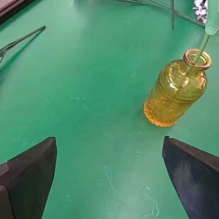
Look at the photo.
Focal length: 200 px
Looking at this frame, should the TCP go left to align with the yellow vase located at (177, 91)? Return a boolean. False
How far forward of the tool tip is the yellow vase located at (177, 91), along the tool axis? The remaining forward travel before the fingers are even with the yellow vase located at (177, 91) is 157 mm.
